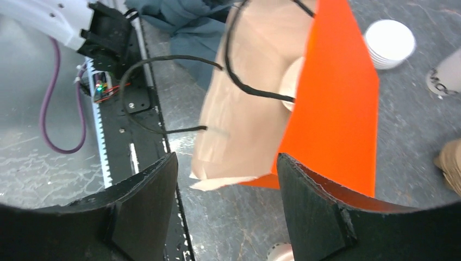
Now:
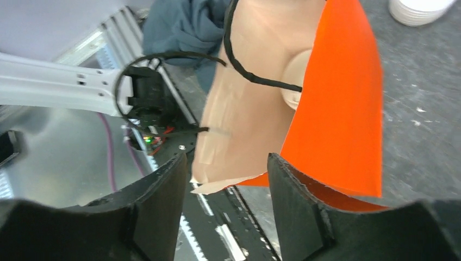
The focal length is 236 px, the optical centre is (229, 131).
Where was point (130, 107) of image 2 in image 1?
[83, 41]
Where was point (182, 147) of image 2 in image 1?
[131, 104]
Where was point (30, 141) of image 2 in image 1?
out of view
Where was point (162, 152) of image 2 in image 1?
[110, 104]
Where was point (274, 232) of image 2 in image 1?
[192, 212]
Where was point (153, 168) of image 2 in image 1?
[96, 118]
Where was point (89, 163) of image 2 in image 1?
[27, 92]
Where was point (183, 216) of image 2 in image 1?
[109, 172]
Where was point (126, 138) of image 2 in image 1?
[77, 79]
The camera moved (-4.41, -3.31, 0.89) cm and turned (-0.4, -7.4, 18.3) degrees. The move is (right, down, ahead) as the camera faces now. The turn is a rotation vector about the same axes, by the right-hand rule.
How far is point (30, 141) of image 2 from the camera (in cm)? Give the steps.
In image 1: out of view, so can't triangulate
Depth by eye ≈ 57.1 cm
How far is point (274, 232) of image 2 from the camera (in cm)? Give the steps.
In image 1: (192, 212)
Lens distortion: small
Corrected for the turn = (192, 212) rotated by (0.4, 7.4, -18.3) degrees = (249, 212)
Shift in x = 249 - 274 = -25 px
Pixels from centre = 249 - 229 = 20 px
Depth = (focal length * move right - pixels from centre * move ahead) / shift = (236 * (-4.41) - 20 * 0.89) / (-25) = (-1040.76 - 17.8) / (-25) = -1058.56 / (-25) = 42.3 cm
